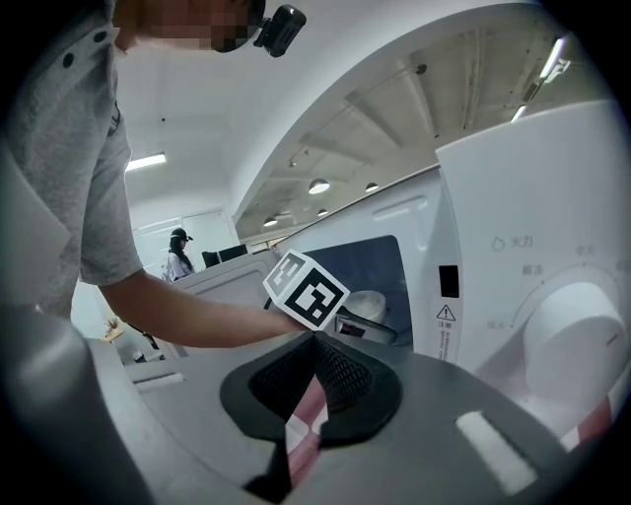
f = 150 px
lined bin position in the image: No lined bin in this image
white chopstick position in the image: White chopstick not visible
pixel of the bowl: (370, 307)
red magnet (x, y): Not visible
